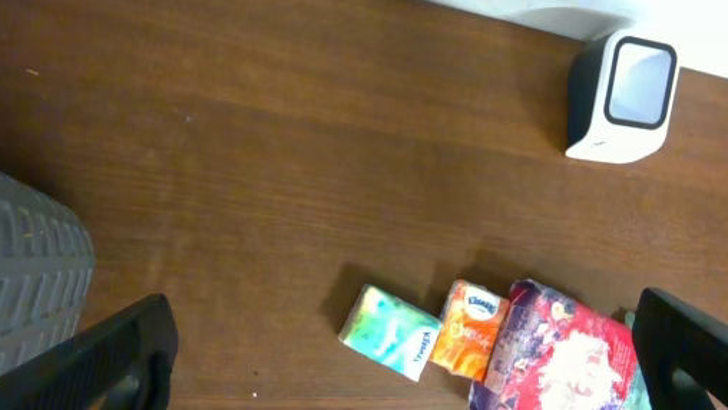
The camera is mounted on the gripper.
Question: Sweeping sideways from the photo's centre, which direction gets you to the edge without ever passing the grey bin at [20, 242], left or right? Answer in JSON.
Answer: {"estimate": "right"}

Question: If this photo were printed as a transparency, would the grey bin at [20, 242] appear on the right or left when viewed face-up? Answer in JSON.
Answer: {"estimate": "left"}

